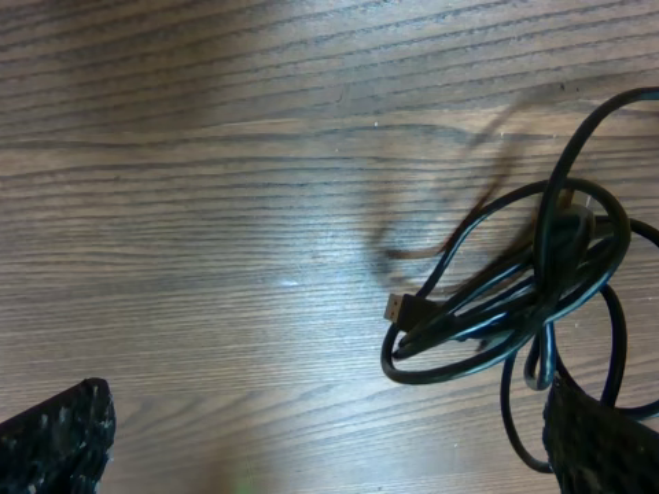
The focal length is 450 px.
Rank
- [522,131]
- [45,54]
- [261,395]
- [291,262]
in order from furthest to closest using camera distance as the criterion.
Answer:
[261,395]
[291,262]
[522,131]
[45,54]

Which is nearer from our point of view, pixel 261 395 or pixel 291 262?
pixel 291 262

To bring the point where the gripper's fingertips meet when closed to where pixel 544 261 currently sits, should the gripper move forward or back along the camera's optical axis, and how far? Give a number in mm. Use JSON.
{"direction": "forward", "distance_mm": 47}

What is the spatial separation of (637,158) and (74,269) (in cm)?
26.7

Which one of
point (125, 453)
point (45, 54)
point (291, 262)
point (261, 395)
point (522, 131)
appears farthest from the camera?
point (125, 453)

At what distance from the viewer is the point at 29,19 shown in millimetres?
154

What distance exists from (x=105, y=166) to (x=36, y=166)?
0.027 m

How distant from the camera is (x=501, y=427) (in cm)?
31.2

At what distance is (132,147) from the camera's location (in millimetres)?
181

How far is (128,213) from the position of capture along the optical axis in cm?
19.8

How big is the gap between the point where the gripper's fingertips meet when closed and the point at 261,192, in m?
0.121

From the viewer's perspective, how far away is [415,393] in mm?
283

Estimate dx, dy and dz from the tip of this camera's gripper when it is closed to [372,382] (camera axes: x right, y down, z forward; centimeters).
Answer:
(2.6, 4.9, 17.9)

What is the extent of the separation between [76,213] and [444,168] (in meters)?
0.163

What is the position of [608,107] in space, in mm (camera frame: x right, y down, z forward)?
(114, -57, 179)

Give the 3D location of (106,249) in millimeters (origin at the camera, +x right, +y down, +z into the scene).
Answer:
(-103, 1, 207)

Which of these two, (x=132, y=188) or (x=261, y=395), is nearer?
(x=132, y=188)

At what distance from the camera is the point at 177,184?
19.2cm

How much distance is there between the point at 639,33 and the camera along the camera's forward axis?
17.0 centimetres

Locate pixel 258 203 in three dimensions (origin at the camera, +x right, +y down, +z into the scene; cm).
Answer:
(-3.1, -1.9, 20.0)

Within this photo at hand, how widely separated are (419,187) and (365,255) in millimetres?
43

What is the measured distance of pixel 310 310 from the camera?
0.237 meters

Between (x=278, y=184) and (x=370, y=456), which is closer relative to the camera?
(x=278, y=184)

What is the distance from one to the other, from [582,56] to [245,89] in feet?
0.438

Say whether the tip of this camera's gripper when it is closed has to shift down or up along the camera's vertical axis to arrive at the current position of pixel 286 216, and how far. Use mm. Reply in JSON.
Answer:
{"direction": "up", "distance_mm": 48}

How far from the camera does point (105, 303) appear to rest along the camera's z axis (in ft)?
0.739

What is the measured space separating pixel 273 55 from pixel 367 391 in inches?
7.96
